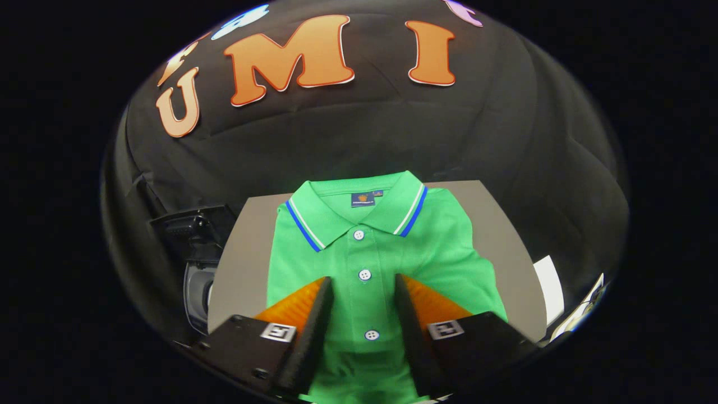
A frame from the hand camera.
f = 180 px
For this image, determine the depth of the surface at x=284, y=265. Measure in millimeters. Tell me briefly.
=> 157 mm, roughly.
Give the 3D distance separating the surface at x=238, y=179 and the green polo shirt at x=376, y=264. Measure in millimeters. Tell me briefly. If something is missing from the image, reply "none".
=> 711 mm or so.
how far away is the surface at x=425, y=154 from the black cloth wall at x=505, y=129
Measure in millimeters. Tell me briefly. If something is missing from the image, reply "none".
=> Around 408 mm, point to point.
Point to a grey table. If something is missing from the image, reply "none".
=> x=247, y=258
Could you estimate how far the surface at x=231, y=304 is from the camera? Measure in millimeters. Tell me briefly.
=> Depth: 133 mm.
